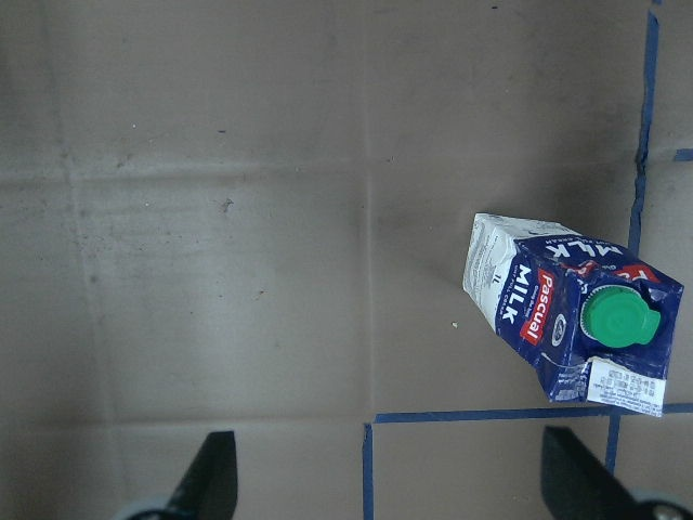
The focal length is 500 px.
In camera coordinates, the spot at pixel [468, 361] has a depth of 470 millimeters.
Measured from the camera, the farther of the spot at pixel [580, 72] and the spot at pixel [402, 431] is the spot at pixel [402, 431].
The spot at pixel [491, 205] lies at roughly 439 millimeters from the camera.
Seen from the camera, the spot at pixel [130, 350] lies at a depth of 466 millimeters.
The distance between the lens and the spot at pixel [172, 399] is 477 millimeters.
The distance of the spot at pixel [172, 399] from the spot at pixel [491, 205] is about 344 millimeters.
The depth of the spot at pixel [121, 369] is 470 millimeters.
